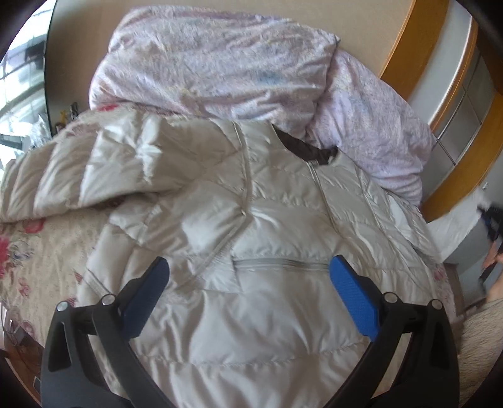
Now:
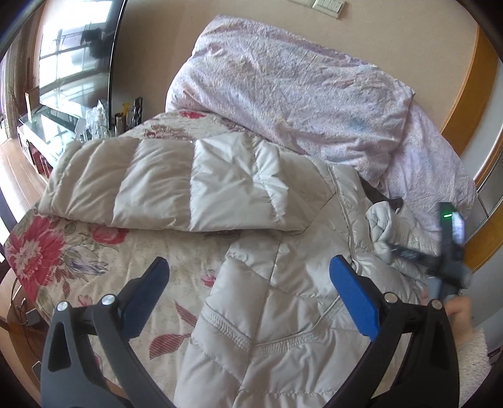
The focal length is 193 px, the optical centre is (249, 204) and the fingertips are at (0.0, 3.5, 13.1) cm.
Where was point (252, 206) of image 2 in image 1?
[122, 174]
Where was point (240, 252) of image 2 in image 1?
[117, 217]
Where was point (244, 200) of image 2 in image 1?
[117, 171]
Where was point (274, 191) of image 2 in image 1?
[148, 157]
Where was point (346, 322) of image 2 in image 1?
[221, 283]
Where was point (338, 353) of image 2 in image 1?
[208, 318]
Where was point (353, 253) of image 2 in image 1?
[248, 204]
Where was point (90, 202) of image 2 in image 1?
[20, 204]
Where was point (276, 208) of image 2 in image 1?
[146, 171]
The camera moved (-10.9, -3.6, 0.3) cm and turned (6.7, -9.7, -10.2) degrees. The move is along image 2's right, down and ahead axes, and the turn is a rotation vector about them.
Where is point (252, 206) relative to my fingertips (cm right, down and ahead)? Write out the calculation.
In image 1: (122, 174)
Lens distortion: too large to triangulate
Depth ≈ 21.0 cm
Right of the camera = (x − centre x) × depth ÷ focal length = (252 − 249) × 21.0 ÷ 193 = 0.3 cm
Down from the camera = (y − centre y) × depth ÷ focal length = (206 − 204) × 21.0 ÷ 193 = 0.2 cm
Offset = (right, down, depth) − fingertips = (0.3, 0.2, 21.0) − (0.0, 3.5, 13.1) = (0.3, -3.3, 7.9) cm
Between the fingers? no
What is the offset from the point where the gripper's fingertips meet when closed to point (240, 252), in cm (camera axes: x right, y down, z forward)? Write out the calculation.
In image 1: (117, 217)
Lens distortion: too large to triangulate
Depth ≈ 19.4 cm
Right of the camera = (x − centre x) × depth ÷ focal length = (240 − 249) × 19.4 ÷ 193 = -0.9 cm
Down from the camera = (y − centre y) × depth ÷ focal length = (252 − 204) × 19.4 ÷ 193 = 4.8 cm
Offset = (right, down, depth) − fingertips = (-0.9, 4.8, 19.4) − (0.0, 3.5, 13.1) = (-0.9, 1.3, 6.3) cm
Between the fingers? no
